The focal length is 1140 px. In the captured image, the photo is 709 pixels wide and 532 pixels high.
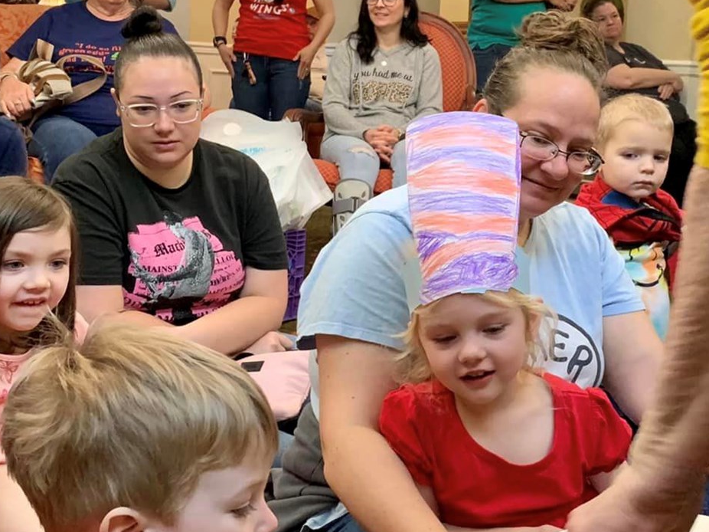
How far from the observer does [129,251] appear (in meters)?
2.52

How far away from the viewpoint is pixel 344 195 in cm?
437

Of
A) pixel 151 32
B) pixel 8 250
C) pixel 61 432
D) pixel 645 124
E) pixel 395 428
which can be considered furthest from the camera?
pixel 151 32

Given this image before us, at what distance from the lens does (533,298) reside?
1602 millimetres

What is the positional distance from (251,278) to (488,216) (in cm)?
123

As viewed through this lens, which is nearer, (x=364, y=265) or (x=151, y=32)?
(x=364, y=265)

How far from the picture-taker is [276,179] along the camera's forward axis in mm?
3660

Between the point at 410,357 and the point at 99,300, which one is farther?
the point at 99,300

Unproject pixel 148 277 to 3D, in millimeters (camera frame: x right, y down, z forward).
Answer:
(-441, 22, 2524)

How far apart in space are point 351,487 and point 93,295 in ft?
3.39

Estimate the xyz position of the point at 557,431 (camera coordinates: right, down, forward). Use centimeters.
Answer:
(29, 24, 162)

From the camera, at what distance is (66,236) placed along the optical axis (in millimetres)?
1948

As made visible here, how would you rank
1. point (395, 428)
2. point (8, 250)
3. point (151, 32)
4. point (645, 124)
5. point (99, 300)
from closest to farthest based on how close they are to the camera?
1. point (395, 428)
2. point (8, 250)
3. point (99, 300)
4. point (645, 124)
5. point (151, 32)

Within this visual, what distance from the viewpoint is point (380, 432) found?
5.15 feet

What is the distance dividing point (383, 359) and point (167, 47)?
1319 mm

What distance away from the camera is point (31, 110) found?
13.4 ft

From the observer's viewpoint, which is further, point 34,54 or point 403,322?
point 34,54

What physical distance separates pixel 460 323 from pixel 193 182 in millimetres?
1267

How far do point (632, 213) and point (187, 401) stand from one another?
68.0 inches

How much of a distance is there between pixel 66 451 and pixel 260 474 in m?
0.19

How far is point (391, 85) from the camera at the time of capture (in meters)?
4.88

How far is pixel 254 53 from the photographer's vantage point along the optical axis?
19.7ft

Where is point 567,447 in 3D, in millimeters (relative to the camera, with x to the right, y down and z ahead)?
(303, 256, 1612)
